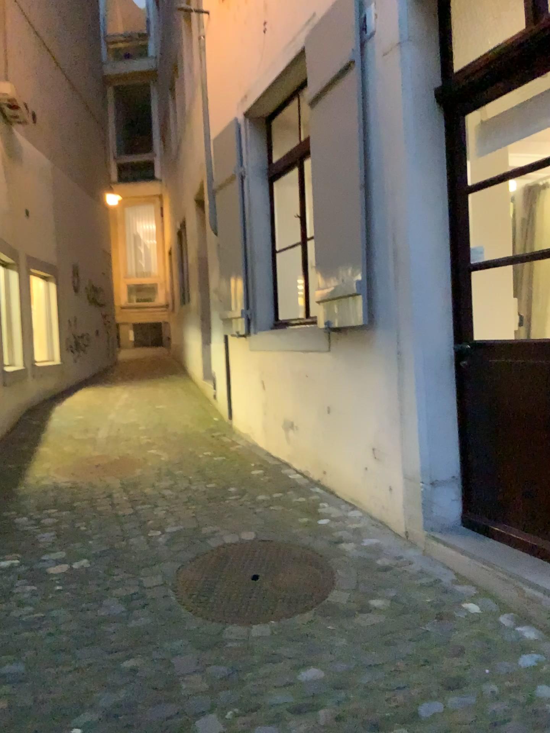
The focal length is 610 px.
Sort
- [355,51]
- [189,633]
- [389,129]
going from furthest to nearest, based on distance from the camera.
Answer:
[355,51] > [389,129] > [189,633]

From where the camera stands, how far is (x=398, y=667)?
2.11 m

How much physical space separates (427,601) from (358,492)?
41.7 inches

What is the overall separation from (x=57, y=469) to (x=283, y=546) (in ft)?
7.27

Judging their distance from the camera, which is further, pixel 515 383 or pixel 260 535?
pixel 260 535

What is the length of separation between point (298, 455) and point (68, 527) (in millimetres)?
1645

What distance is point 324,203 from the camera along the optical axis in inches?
142

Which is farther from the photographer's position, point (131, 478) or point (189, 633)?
point (131, 478)

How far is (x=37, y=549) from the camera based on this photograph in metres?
3.15

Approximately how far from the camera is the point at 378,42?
9.86ft

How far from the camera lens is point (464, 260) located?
2961 mm

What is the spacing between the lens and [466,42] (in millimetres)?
3395

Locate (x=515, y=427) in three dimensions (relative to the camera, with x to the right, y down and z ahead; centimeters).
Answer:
(107, 30, 269)

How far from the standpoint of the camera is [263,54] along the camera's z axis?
4629mm

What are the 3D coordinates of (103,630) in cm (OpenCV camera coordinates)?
(-67, 107, 241)

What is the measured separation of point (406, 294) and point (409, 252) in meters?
0.21

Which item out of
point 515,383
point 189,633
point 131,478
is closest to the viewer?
point 189,633

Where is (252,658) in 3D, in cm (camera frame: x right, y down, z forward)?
(-8, 108, 219)

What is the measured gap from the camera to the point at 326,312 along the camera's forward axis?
3537mm

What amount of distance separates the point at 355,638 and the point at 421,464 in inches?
39.8

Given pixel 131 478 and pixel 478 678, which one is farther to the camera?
pixel 131 478

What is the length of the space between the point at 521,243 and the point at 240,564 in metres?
2.25

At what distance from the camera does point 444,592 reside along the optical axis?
8.44 ft
